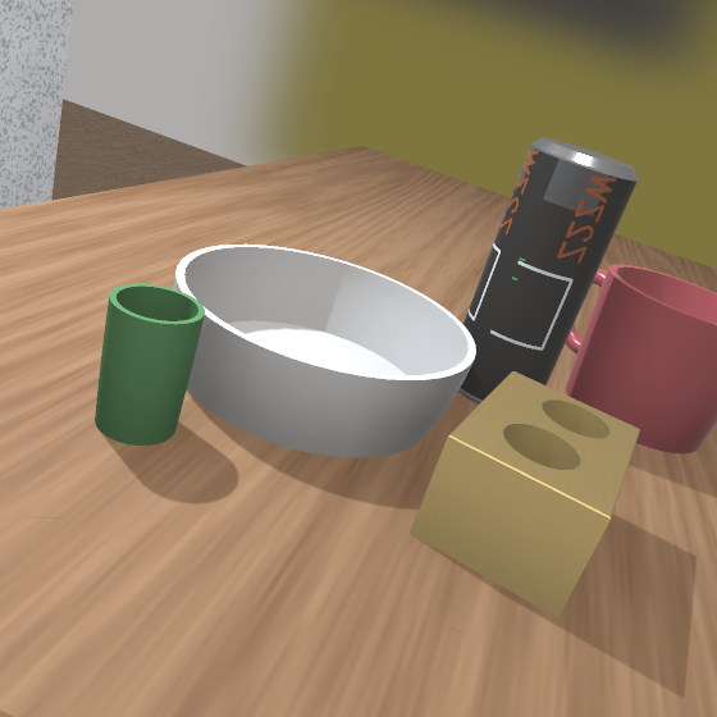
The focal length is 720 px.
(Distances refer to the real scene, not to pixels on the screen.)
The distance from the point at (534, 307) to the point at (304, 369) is 14 centimetres.
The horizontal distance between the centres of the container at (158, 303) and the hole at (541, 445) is 15 centimetres.
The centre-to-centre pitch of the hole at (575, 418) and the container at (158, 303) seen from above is 17 centimetres.
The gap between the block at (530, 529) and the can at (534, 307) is 4 centimetres.
